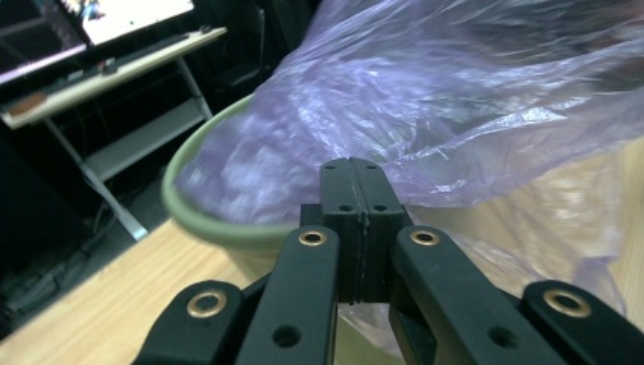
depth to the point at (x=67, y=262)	65.1 inches
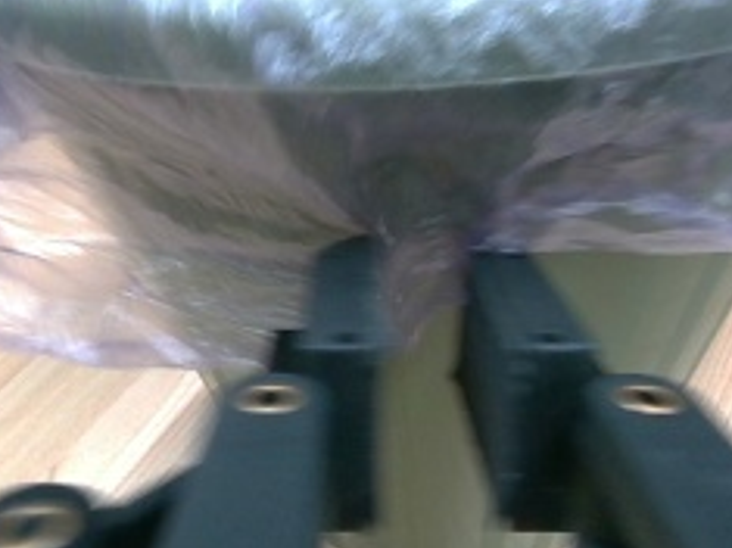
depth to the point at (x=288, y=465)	2.5 inches
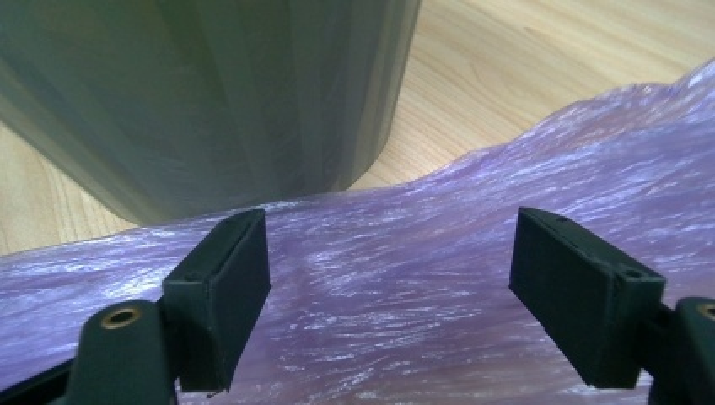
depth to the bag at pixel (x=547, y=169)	6.8 inches
